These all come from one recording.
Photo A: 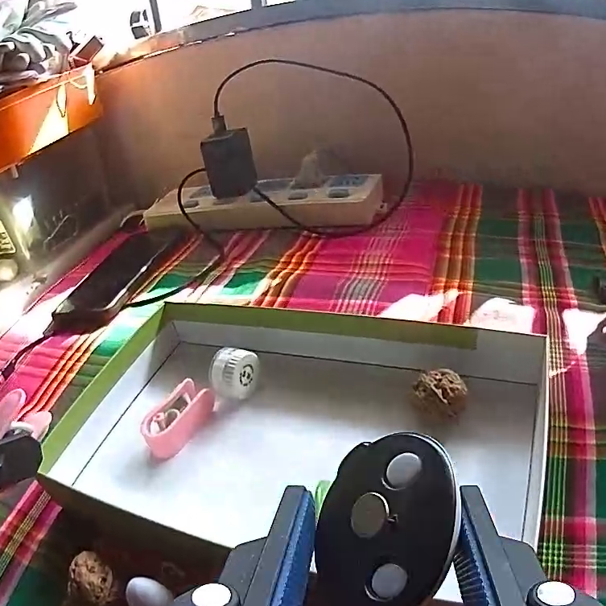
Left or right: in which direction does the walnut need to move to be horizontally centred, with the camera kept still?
left
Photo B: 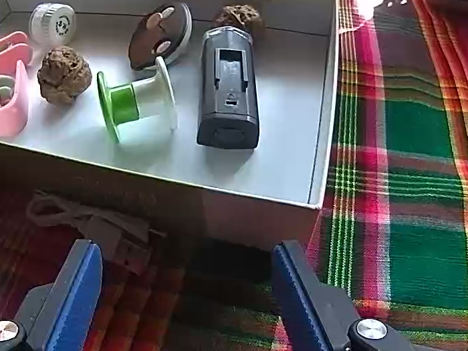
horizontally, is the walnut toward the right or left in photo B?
left
